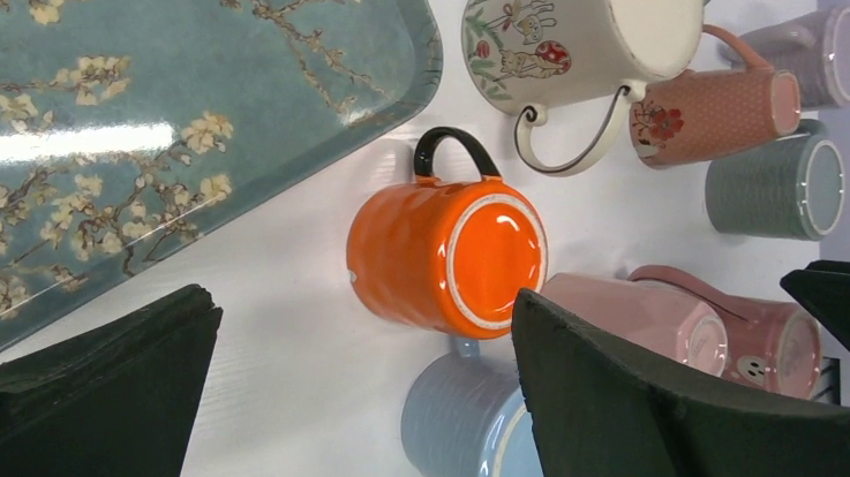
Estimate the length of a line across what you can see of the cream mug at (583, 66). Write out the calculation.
Real size ~ 13.2 cm
Endpoints: (467, 66), (686, 66)
Size in pixels = 686 - 467 = 219 px
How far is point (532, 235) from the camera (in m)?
0.268
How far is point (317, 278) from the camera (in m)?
0.295
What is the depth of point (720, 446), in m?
0.056
